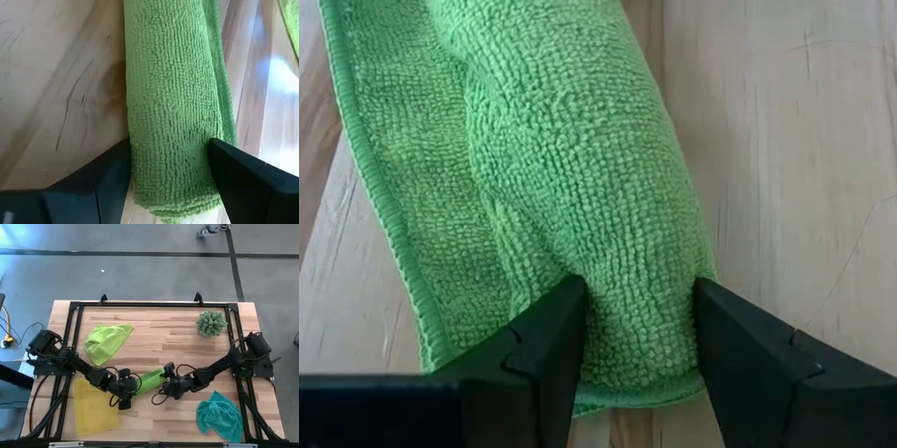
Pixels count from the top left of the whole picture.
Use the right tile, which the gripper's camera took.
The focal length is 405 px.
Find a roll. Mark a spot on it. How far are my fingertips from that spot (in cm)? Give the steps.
Where the fingertips would meet: pixel (645, 298), depth ≈ 11.0 cm
Roll: pixel (581, 187), depth ≈ 10.3 cm
Forward = object depth - fingertip depth = 10.3 - 11.0 = -0.7 cm
Right of the fingertips ≈ -1.7 cm
Down from the fingertips ≈ -2.9 cm
Distance = √(forward² + right² + down²) = √((-0.7)² + (-1.7)² + (-2.9)²) = 3.4 cm
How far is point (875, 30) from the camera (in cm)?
14.2
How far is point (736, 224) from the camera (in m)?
0.12
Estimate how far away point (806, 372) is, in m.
0.06
